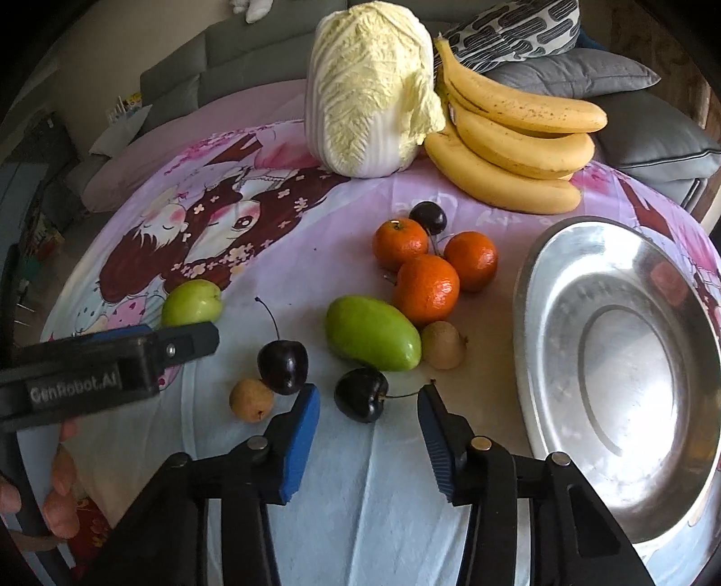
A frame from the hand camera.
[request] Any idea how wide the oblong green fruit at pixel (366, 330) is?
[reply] 32mm
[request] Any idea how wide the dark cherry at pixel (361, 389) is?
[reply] 25mm
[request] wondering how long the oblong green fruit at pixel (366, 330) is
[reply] 53mm
